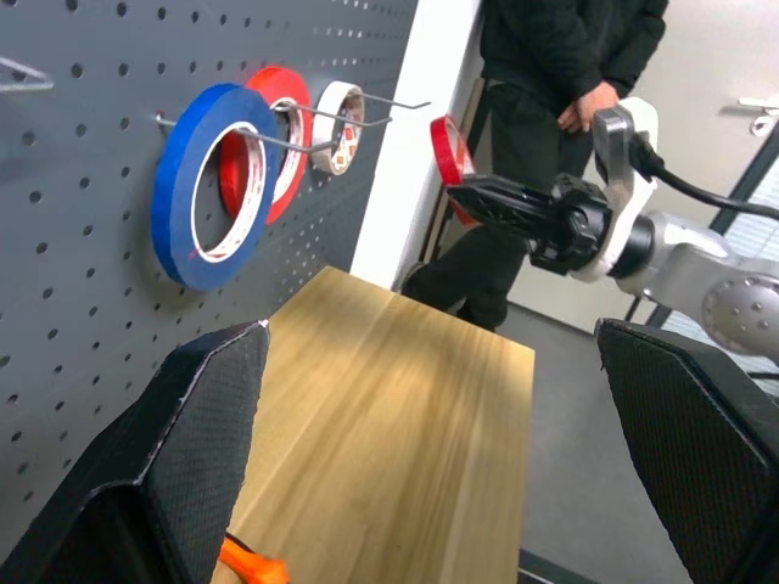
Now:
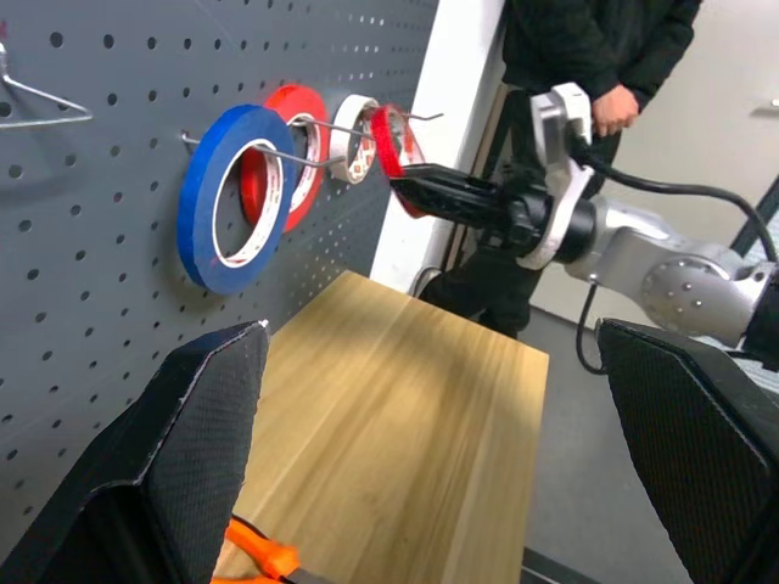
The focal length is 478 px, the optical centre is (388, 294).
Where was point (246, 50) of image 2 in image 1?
[226, 25]
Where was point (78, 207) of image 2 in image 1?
[38, 193]
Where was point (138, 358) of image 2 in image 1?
[109, 361]
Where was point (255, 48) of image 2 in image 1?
[235, 23]
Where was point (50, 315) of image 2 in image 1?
[8, 315]
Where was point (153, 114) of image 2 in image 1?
[124, 90]
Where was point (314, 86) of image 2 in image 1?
[297, 70]
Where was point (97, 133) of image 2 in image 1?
[60, 109]
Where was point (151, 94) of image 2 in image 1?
[122, 67]
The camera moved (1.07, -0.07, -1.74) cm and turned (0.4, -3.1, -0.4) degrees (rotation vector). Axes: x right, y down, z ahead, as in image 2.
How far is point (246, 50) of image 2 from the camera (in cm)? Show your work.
In image 1: (226, 25)
Lens distortion: small
Without the rotation = (226, 25) rotated by (-0.4, 3.1, 0.4) degrees = (257, 33)
Parallax in y = 33 − 50 = -17 px
Pixels from centre = 33 − 294 = -261 px
Depth = (focal length × move down − pixels from centre × move ahead) / parallax = (478 × (-0.07) − (-261) × (-1.74)) / (-17) = (-33.46 − 454.14) / (-17) = -487.6 / (-17) = 28.7 cm
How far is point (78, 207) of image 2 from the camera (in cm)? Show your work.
In image 1: (38, 193)
Lens distortion: small
Without the rotation = (38, 193) rotated by (-0.4, 3.1, 0.4) degrees = (77, 198)
Parallax in y = 198 − 207 = -9 px, too small to triangulate
Estimated depth ≈ 21.5 cm
